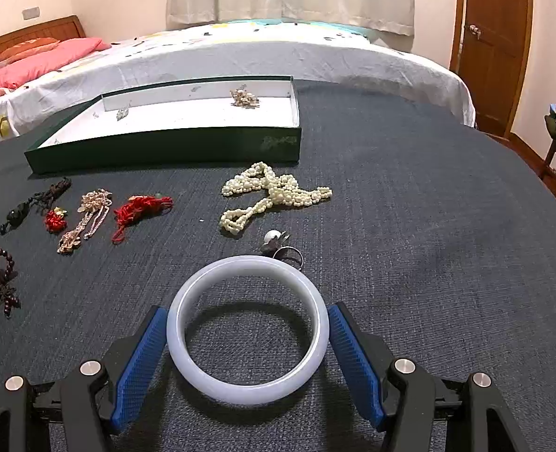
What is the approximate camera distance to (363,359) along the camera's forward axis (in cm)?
7.9

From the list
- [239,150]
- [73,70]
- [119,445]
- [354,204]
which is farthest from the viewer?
[73,70]

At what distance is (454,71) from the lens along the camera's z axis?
5.354ft

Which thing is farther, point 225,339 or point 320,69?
point 320,69

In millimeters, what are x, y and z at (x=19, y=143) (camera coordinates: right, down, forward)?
(-476, -164, 356)

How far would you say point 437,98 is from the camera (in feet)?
1.754

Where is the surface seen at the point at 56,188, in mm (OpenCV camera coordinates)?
(-219, -40, 223)

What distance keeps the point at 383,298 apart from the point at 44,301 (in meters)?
0.214

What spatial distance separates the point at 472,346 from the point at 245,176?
0.661ft

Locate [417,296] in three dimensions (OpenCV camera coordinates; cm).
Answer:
(8.4, 4.1, 15.4)

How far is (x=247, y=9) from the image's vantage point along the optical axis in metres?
1.473

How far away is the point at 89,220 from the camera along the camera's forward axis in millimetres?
197

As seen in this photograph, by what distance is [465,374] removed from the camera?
0.375ft

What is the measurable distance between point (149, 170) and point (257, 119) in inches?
5.95

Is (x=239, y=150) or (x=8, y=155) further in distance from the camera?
(x=8, y=155)

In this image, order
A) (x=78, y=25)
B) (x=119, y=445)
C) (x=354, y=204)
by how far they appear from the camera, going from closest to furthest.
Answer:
1. (x=119, y=445)
2. (x=354, y=204)
3. (x=78, y=25)

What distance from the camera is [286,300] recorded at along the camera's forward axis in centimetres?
15.2

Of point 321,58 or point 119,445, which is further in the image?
point 321,58

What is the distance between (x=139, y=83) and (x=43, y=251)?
1.797ft

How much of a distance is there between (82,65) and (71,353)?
1150 millimetres

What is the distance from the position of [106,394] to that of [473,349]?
0.574 ft

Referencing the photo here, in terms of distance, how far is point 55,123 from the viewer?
440 millimetres

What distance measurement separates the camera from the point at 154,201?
0.198 meters
